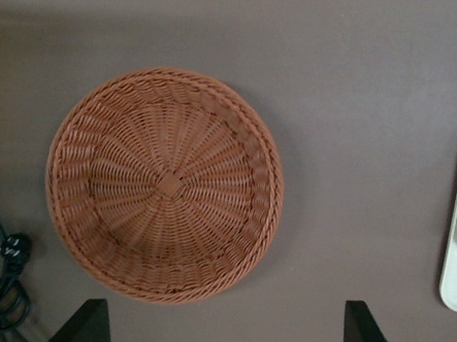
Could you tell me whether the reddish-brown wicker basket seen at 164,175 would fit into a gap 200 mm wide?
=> No
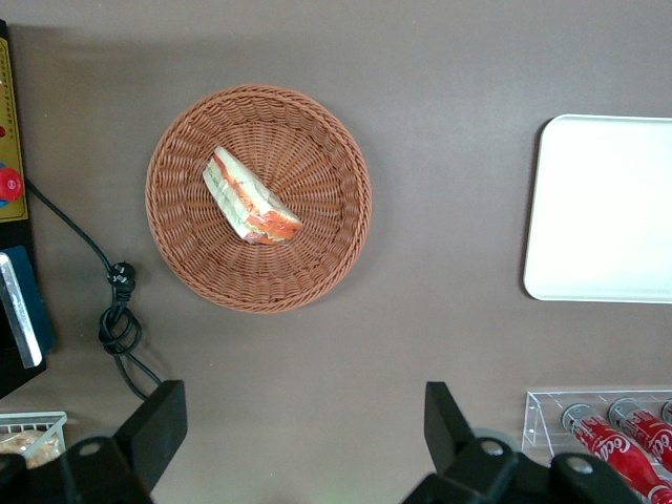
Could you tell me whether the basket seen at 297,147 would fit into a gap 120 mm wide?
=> No
